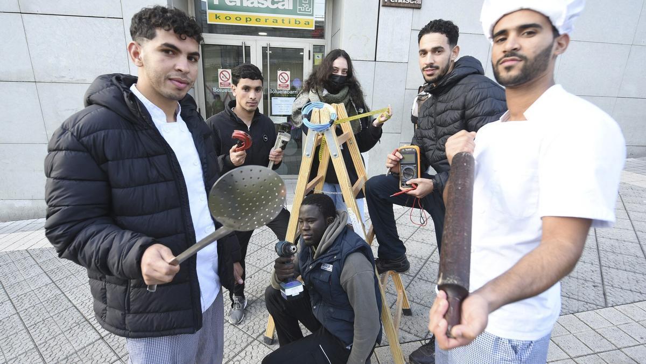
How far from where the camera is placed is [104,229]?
44.6 inches

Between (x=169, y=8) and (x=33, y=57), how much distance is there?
500 centimetres

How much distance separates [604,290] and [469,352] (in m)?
3.08

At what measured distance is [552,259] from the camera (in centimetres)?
74

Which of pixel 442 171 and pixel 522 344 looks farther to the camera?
pixel 442 171

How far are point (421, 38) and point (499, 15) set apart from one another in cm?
132

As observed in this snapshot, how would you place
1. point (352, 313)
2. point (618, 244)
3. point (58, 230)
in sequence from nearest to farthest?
point (58, 230)
point (352, 313)
point (618, 244)

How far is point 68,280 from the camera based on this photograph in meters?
3.30

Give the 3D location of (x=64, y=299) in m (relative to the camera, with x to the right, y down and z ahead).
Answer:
(-2.57, 1.16, 2.99)

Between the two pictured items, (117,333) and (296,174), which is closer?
(117,333)

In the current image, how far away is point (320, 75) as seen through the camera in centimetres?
288

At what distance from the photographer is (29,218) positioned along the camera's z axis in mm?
5078

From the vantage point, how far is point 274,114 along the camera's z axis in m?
6.48

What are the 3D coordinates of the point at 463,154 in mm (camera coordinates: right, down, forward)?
(476, -93, 1023)

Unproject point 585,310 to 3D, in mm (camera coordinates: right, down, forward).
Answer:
(2500, 1220, 2869)

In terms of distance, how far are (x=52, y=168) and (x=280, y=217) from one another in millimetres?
1887

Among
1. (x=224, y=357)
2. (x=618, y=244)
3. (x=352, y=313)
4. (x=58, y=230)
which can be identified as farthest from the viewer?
(x=618, y=244)

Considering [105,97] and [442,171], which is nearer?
[105,97]

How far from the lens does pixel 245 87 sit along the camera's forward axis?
2.69m

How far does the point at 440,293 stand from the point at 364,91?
17.2ft

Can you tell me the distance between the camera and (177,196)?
136cm

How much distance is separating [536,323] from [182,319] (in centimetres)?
143

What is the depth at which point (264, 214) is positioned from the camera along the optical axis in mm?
1166
